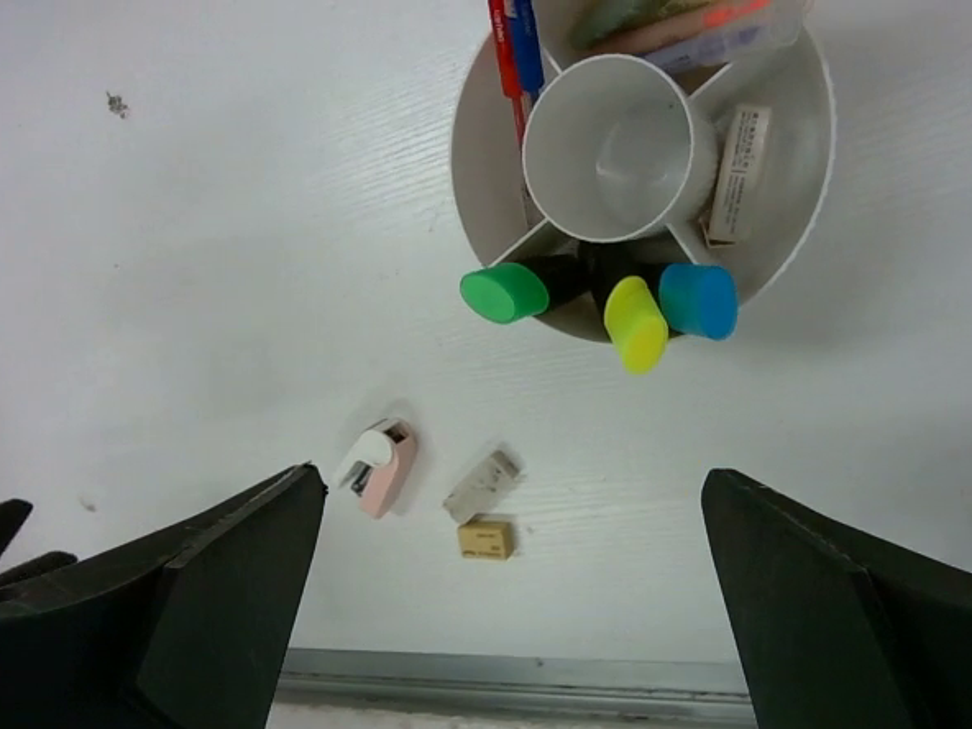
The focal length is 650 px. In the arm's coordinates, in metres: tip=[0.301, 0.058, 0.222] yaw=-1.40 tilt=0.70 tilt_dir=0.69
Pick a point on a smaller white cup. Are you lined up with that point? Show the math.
Smaller white cup: at (623, 148)
Spot straight below the gripper: (674, 331)
Gap right in the picture ≈ -0.023 m
Gap up in the picture ≈ 0.090 m
Picture right, in the arm's axes = (cos(yaw), sin(yaw)) = (cos(-1.40), sin(-1.40)) = (0.170, -0.985)
Picture up, in the arm's axes = (-sin(yaw), cos(yaw)) = (0.985, 0.170)
Move = gap right × picture right + gap up × picture up = -0.023 × (0.170, -0.985) + 0.090 × (0.985, 0.170) = (0.085, 0.038) m
Goal = tip + move = (0.301, 0.058) + (0.085, 0.038) = (0.386, 0.096) m
Distance to move = √(0.085² + 0.038²) = 0.093 m
Lined up (within 0.02 m)? 0.093 ≥ 0.02, so no
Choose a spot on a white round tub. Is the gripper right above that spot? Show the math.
White round tub: at (468, 163)
Spot straight below the gripper: (674, 331)
Gap right in the picture ≈ -0.076 m
Gap up in the picture ≈ 0.082 m
Picture right, in the arm's axes = (cos(yaw), sin(yaw)) = (cos(-1.40), sin(-1.40)) = (0.170, -0.985)
Picture up, in the arm's axes = (-sin(yaw), cos(yaw)) = (0.985, 0.170)
Move = gap right × picture right + gap up × picture up = -0.076 × (0.170, -0.985) + 0.082 × (0.985, 0.170) = (0.068, 0.089) m
Goal = tip + move = (0.301, 0.058) + (0.068, 0.089) = (0.369, 0.147) m
Distance to move = √(0.068² + 0.089²) = 0.112 m
Lined up (within 0.02 m)? 0.112 ≥ 0.02, so no
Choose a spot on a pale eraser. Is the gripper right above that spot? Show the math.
Pale eraser: at (481, 486)
Spot straight below the gripper: (674, 331)
Gap right in the picture ≈ -0.111 m
Gap up in the picture ≈ -0.103 m
Picture right, in the arm's axes = (cos(yaw), sin(yaw)) = (cos(-1.40), sin(-1.40)) = (0.170, -0.985)
Picture up, in the arm's axes = (-sin(yaw), cos(yaw)) = (0.985, 0.170)
Move = gap right × picture right + gap up × picture up = -0.111 × (0.170, -0.985) + (-0.103) × (0.985, 0.170) = (-0.120, 0.092) m
Goal = tip + move = (0.301, 0.058) + (-0.120, 0.092) = (0.181, 0.150) m
Distance to move = √((-0.120)² + 0.092²) = 0.151 m
Lined up (within 0.02 m)? 0.151 ≥ 0.02, so no
